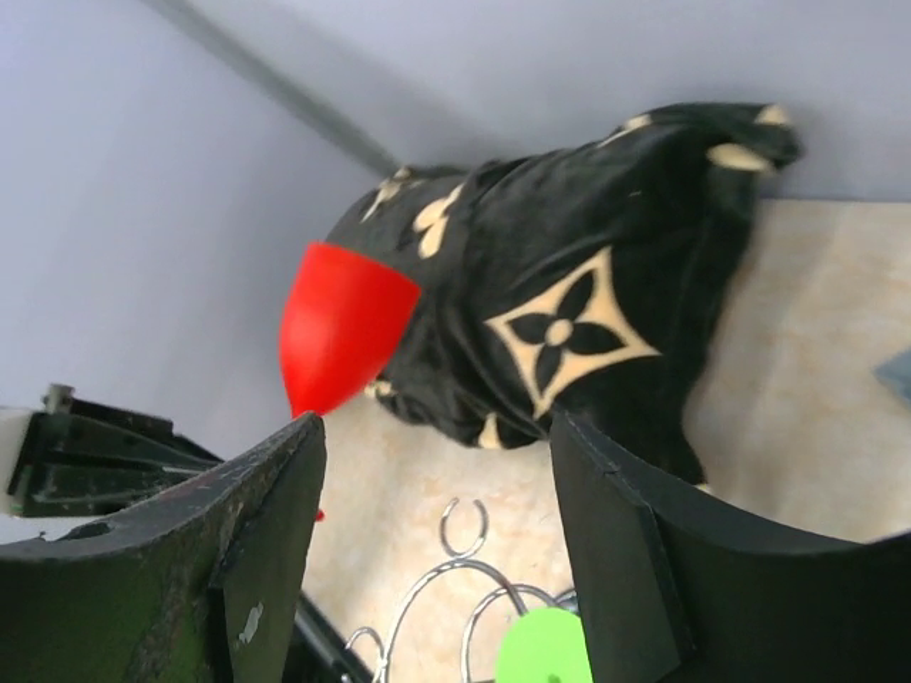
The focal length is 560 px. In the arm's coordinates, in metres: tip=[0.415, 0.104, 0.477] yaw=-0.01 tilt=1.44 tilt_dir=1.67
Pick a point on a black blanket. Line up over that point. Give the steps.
Black blanket: at (574, 269)
Spot straight below the gripper: (785, 590)
Offset right in the picture: about -0.063 m
Offset up in the picture: about 0.241 m
Picture right, in the arm's axes = (cos(yaw), sin(yaw)) = (cos(-0.01), sin(-0.01)) = (1.000, -0.010)
Picture up, in the arm's axes = (-sin(yaw), cos(yaw)) = (0.010, 1.000)
Move = offset right * picture right + offset up * picture up = -0.063 * (1.000, -0.010) + 0.241 * (0.010, 1.000) = (-0.061, 0.242) m
Goal = tip + move = (0.415, 0.104) + (-0.061, 0.242) = (0.354, 0.346) m
Distance to move = sqrt((-0.061)^2 + 0.242^2) = 0.250 m
Already lined up (within 0.02 m)? 0.250 >= 0.02, so no
